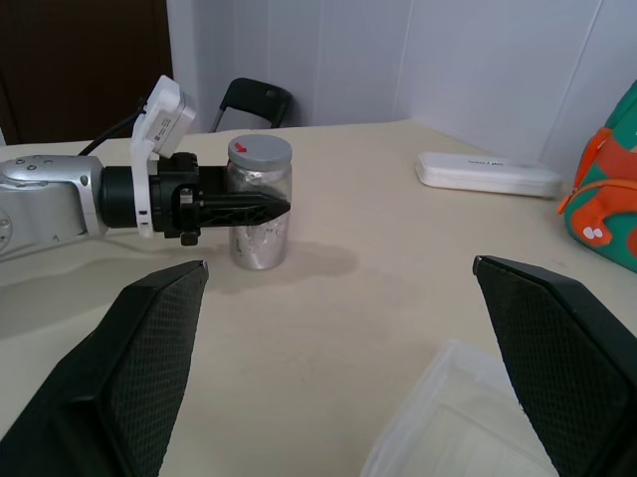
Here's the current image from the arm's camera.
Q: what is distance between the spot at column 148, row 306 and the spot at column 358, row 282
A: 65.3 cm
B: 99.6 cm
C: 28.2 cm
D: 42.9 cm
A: C: 28.2 cm
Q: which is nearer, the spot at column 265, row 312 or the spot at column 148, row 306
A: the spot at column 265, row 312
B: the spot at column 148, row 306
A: B: the spot at column 148, row 306
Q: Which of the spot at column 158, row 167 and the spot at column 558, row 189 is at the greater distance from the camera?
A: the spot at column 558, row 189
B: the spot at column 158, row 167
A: A: the spot at column 558, row 189
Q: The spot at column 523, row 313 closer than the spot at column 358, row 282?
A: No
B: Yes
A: B: Yes
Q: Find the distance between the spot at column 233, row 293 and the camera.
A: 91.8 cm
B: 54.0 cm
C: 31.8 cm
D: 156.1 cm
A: C: 31.8 cm
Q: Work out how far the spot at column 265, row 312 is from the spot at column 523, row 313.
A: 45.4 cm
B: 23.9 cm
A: B: 23.9 cm
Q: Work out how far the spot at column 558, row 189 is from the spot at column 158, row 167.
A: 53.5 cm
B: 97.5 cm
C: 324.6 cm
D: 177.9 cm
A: A: 53.5 cm
